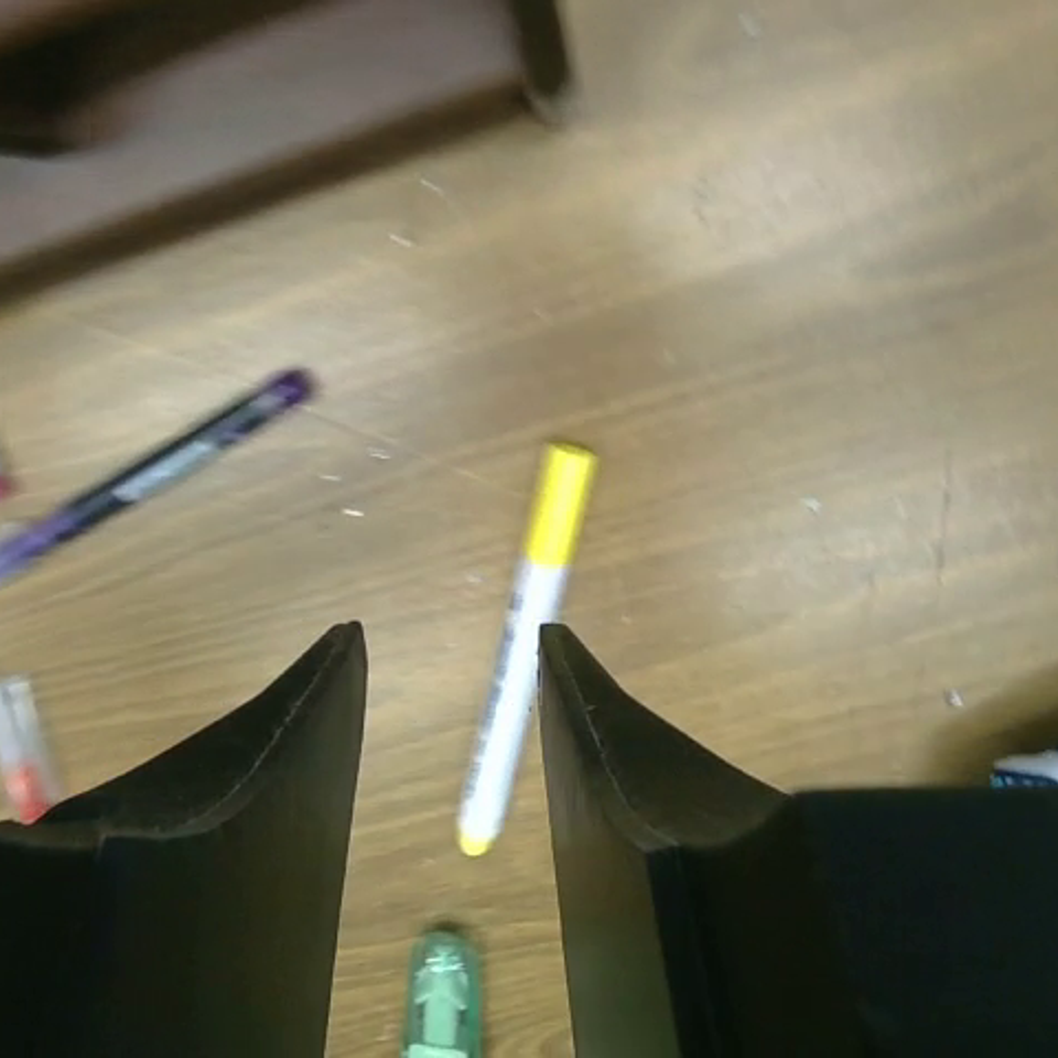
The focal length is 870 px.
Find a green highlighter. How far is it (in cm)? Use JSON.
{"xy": [446, 975], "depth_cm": 26.4}
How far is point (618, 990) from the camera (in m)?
0.066
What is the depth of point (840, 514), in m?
0.222
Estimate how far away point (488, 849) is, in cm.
26.3
